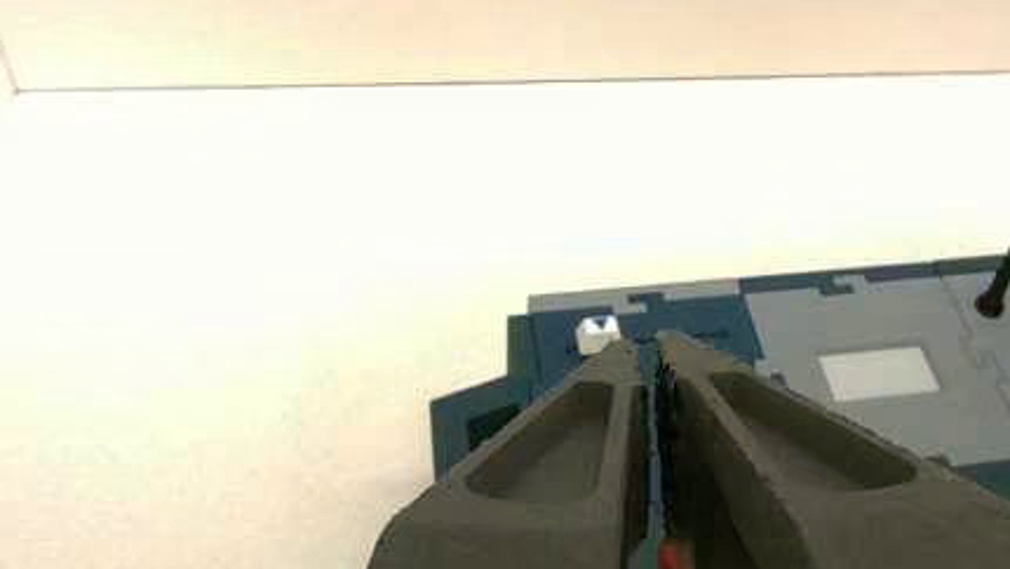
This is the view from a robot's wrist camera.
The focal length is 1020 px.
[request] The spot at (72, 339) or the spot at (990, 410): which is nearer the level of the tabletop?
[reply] The spot at (72, 339) is lower.
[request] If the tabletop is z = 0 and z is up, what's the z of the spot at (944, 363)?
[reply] It's 8.7 cm up.
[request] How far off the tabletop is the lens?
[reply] The camera is at 44.9 cm.
